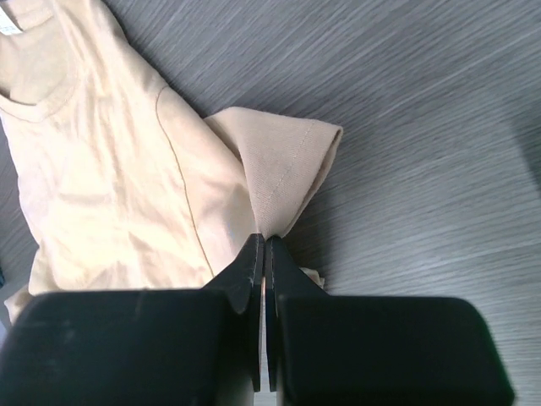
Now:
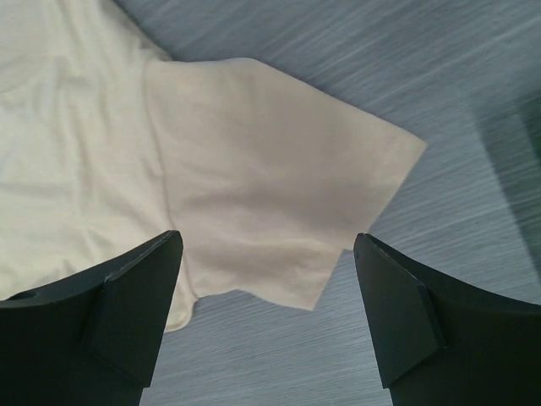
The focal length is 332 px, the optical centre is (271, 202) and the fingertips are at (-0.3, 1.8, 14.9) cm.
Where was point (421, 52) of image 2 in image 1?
[440, 50]
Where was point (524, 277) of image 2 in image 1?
out of view
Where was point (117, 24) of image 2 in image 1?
[127, 48]
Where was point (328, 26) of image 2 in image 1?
[329, 27]
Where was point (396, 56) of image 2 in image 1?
[408, 57]
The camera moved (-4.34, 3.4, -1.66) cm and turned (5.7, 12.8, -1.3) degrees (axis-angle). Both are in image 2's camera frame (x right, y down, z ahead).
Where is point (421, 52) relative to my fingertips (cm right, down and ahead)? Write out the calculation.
Match in image 1: (440, 50)
Lens distortion: small
With the camera's turn undone = (440, 50) rotated by (-5.7, -12.8, 1.3) degrees = (353, 101)
Disparity in x = 353 - 421 = -68 px
Pixels from centre = 353 - 271 = 82 px
Depth = (focal length * move right - pixels from centre * move ahead) / disparity = (332 * (-4.34) - 82 * (-1.66)) / (-68) = (-1440.88 - (-136.12)) / (-68) = -1304.76 / (-68) = 19.2 cm
Right of the camera = (x - centre x) * depth / focal length = (421 - 271) * 19.2 / 332 = 8.7 cm
Down from the camera = (y - centre y) * depth / focal length = (52 - 202) * 19.2 / 332 = -8.7 cm
From the fingertips = (right, down, depth) - fingertips = (8.7, -8.7, 19.2) - (-0.3, 1.8, 14.9) = (9.0, -10.5, 4.3) cm
Between the fingers? no
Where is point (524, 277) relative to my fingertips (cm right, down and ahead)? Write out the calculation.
Match in image 1: out of view, so can't triangulate
Estimated depth ~ 20.3 cm
Right of the camera ~ 15.7 cm
Down from the camera ~ 4.7 cm
From the fingertips = (right, down, depth) - fingertips = (15.7, 4.7, 20.3) - (-0.3, 1.8, 14.9) = (16.0, 2.9, 5.4) cm
Between the fingers? no
